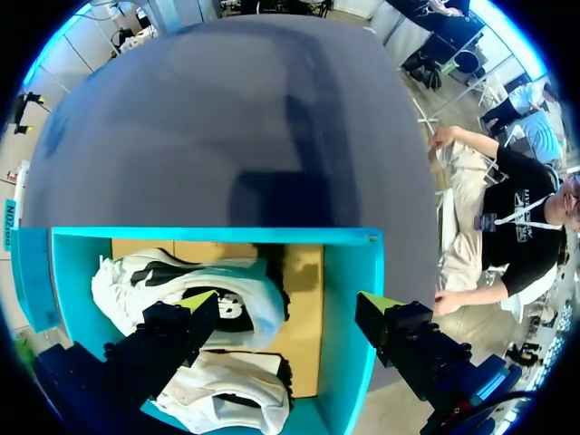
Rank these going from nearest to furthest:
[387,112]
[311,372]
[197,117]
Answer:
1. [311,372]
2. [197,117]
3. [387,112]

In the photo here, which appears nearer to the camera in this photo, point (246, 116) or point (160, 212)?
point (160, 212)

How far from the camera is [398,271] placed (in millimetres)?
269

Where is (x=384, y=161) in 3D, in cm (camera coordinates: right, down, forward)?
(16.2, -10.1, 28.3)

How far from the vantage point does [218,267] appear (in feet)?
0.645

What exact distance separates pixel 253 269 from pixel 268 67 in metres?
0.363

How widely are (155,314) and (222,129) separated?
27.9 cm

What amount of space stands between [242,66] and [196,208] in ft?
0.962

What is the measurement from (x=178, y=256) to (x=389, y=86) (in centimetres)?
52.7

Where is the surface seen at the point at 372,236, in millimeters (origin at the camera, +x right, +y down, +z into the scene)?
(57, 10, 121)

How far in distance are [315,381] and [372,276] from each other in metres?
0.254

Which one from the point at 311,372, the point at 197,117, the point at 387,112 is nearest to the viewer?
the point at 311,372

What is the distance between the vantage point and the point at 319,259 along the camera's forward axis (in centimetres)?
25.4

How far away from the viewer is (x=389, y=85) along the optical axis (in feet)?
1.011

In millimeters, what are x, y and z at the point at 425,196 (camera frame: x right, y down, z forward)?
(253, -48, 287)

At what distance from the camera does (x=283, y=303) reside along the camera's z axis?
0.175 meters

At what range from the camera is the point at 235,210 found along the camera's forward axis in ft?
0.837

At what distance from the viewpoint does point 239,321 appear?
186mm

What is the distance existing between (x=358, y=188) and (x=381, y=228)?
2.88 inches

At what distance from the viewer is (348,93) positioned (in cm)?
29.2

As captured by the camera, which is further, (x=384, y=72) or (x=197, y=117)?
(x=384, y=72)

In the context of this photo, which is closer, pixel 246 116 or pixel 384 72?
pixel 246 116

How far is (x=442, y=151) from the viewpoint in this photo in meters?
0.623
